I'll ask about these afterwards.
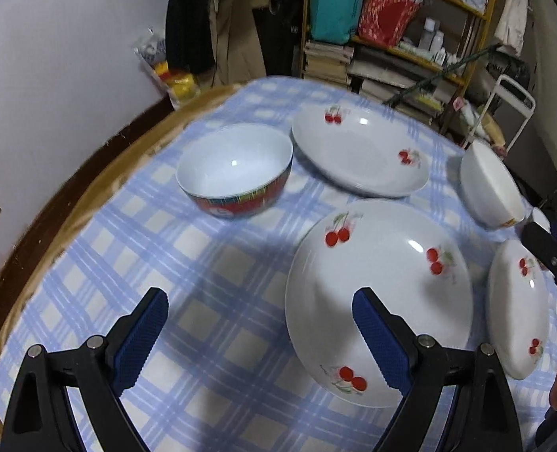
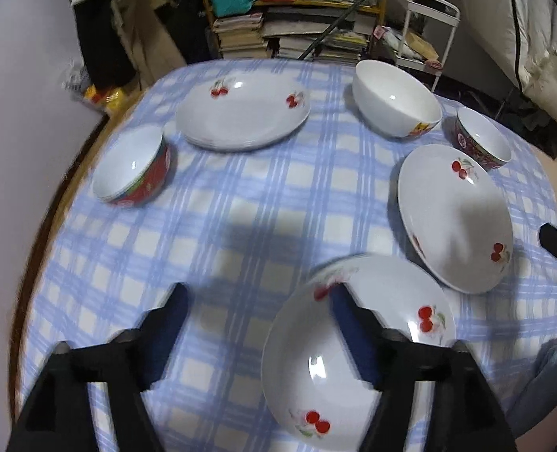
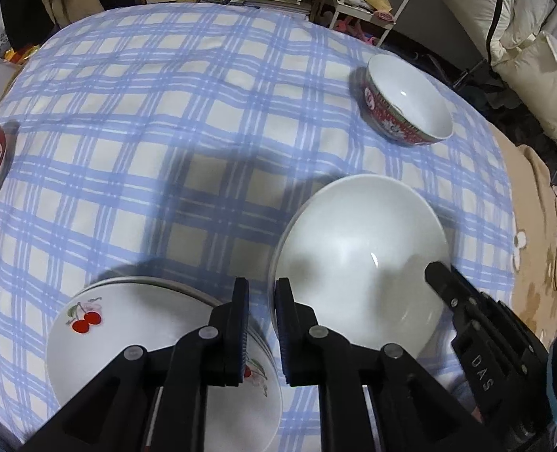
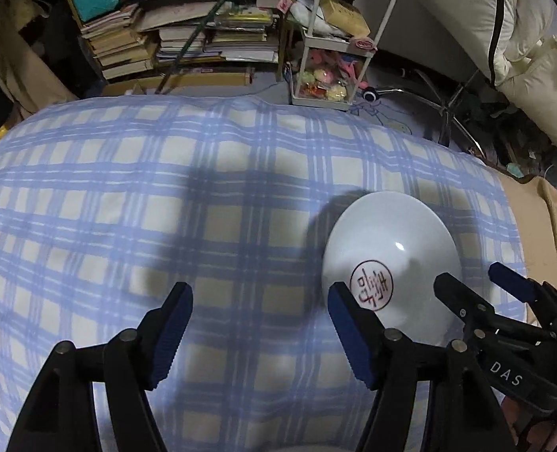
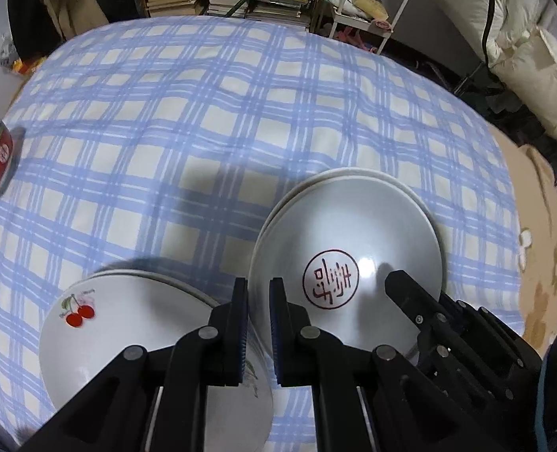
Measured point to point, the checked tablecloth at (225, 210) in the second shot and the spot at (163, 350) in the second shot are 19 centimeters apart.
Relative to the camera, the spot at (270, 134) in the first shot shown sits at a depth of 24 centimeters.
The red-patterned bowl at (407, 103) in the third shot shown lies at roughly 24 centimeters from the camera.
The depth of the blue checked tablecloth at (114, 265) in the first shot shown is 20 centimeters.
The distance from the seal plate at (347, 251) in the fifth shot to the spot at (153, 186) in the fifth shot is 16 centimeters.
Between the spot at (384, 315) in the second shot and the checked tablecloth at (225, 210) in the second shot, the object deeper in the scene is the checked tablecloth at (225, 210) in the second shot.
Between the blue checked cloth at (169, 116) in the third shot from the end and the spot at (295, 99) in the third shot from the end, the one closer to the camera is the blue checked cloth at (169, 116) in the third shot from the end.
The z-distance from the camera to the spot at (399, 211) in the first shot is 23 centimeters.
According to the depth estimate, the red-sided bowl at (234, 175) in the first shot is 26 centimeters from the camera.
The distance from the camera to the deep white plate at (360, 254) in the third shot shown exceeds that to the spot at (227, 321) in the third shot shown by 9 centimeters.
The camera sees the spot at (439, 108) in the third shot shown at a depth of 21 centimeters.
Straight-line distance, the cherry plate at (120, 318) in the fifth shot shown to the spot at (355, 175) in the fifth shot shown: 18 centimeters.
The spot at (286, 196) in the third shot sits 19 centimeters from the camera.
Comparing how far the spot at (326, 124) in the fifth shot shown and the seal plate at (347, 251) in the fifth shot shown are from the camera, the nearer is the seal plate at (347, 251) in the fifth shot shown.
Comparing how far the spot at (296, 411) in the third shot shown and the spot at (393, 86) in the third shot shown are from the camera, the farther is the spot at (393, 86) in the third shot shown.
